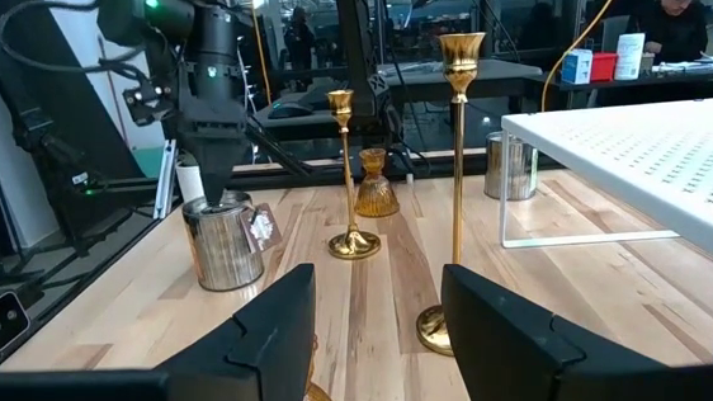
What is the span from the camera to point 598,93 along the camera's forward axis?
2410mm

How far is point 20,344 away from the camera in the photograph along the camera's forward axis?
1.268ft

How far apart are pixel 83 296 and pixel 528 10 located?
135.23 inches

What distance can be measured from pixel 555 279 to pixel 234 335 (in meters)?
0.430

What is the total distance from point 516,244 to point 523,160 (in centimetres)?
17.2

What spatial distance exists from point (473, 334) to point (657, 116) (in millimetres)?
419

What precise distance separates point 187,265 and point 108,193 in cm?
39.4

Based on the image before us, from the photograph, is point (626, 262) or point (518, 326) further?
point (626, 262)

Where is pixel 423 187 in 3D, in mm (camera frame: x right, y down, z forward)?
(116, -23, 724)

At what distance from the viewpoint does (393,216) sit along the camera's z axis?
0.621m

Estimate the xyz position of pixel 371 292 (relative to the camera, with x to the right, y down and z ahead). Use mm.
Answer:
(15, 97, 435)

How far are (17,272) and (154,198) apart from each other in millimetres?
2450

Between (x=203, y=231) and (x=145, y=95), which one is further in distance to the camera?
(x=203, y=231)

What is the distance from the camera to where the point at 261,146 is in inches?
30.48

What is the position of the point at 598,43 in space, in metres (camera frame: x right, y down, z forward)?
(1.500, -0.973, 2.600)

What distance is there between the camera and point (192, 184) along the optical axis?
706mm

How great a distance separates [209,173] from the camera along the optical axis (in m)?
0.400

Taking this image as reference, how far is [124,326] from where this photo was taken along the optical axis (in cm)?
40.8

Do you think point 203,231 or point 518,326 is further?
point 203,231

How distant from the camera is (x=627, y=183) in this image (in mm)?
242

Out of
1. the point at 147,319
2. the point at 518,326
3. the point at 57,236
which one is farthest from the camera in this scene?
the point at 57,236

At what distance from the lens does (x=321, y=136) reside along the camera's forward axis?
1133mm

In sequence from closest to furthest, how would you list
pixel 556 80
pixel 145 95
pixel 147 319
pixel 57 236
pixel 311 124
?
pixel 145 95, pixel 147 319, pixel 311 124, pixel 556 80, pixel 57 236
